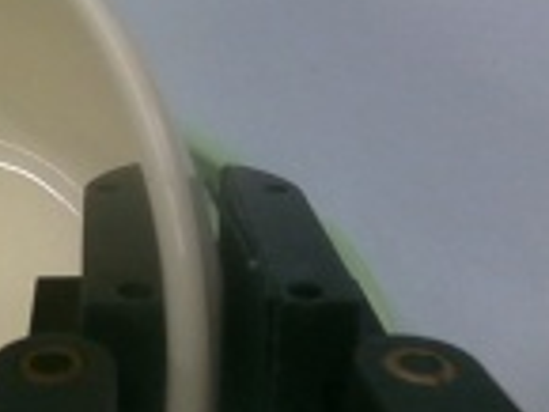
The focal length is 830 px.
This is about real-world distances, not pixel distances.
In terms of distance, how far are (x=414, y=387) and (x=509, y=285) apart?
2.91 inches

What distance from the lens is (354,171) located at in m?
0.147

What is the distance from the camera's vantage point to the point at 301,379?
0.075m

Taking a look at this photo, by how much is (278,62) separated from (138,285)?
8.5cm

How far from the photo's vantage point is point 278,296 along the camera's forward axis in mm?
75

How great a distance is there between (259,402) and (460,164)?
80 mm

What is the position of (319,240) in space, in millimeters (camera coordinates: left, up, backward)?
(-4, -3, -86)

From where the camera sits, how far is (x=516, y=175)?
0.143m

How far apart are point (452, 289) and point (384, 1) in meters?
0.052

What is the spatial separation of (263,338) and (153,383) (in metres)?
0.011

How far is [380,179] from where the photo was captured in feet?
0.477

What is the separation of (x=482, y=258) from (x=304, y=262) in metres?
0.067

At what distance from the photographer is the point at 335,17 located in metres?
0.153

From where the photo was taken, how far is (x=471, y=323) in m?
0.138

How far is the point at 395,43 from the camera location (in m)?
0.151

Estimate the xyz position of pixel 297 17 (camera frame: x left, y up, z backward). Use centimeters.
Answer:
(-0.4, 3.5, -15.4)

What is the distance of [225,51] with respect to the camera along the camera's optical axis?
0.507ft

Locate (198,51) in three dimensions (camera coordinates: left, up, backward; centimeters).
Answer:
(1.5, 2.9, -15.5)
